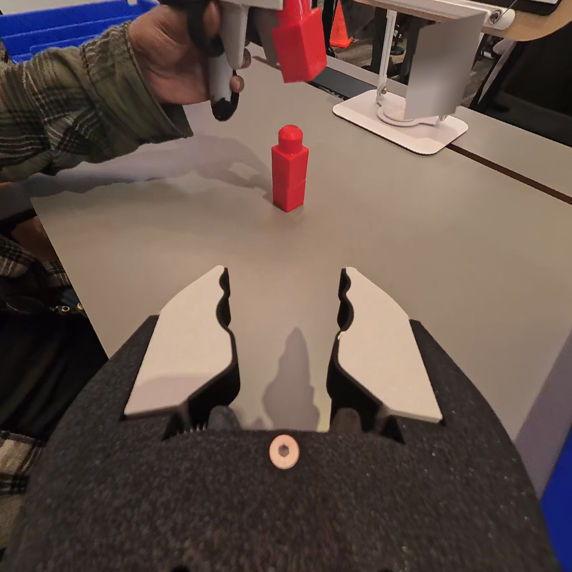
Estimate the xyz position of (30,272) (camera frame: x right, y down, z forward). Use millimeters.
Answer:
(-343, -19, 322)

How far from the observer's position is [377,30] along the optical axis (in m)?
2.029

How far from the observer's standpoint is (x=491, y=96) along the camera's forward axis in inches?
35.80

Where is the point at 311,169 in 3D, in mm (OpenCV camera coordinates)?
(41, -186, 381)

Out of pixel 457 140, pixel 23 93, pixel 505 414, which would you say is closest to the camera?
pixel 505 414

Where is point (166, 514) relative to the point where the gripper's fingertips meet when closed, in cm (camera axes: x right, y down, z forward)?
(-2.0, 4.8, -10.3)

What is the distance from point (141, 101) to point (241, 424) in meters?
0.341

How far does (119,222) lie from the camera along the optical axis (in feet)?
1.019

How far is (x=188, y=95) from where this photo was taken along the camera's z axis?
27.9 cm

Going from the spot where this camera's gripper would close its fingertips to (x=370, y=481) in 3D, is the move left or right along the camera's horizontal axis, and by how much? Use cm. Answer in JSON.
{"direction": "right", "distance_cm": 1.6}

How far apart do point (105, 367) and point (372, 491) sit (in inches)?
2.92

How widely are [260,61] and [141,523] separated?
0.860 m

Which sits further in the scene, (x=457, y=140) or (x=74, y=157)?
(x=457, y=140)

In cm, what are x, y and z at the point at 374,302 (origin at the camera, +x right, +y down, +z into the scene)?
(3.7, 0.7, 9.9)

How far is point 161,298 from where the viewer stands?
25.3 centimetres

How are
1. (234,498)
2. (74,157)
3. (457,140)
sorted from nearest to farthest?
(234,498)
(74,157)
(457,140)

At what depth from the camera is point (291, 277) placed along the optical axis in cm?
27.1

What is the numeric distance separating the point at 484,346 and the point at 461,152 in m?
0.361

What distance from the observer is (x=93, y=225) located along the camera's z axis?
1.006ft

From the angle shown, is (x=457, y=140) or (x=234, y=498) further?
(x=457, y=140)

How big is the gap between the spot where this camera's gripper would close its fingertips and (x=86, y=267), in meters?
0.260

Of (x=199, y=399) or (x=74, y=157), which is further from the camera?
(x=74, y=157)

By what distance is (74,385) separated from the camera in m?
0.267

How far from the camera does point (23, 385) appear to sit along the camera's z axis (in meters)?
0.227

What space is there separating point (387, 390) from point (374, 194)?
343 mm

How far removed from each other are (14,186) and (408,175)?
0.663 meters

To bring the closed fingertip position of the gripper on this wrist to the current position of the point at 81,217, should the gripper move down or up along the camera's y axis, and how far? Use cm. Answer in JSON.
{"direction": "up", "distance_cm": 8.0}
